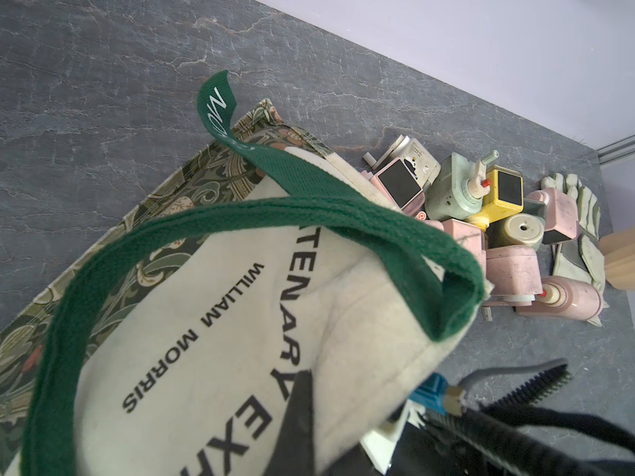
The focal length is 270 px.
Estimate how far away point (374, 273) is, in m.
0.099
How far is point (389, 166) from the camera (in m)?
0.305
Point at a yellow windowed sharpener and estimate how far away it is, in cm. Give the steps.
Location: (503, 200)
Endpoints: (486, 195), (522, 210)
Size in pixels = √((522 - 486)² + (210 - 195)²) = 39 px
Actual size ≈ 5.2 cm
Distance from the camera = focal length · actual size / size in pixels = 270 · 5.2 / 39 = 36.0 cm
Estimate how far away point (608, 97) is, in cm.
53.1
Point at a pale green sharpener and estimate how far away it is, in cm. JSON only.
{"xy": [451, 202], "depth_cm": 35.9}
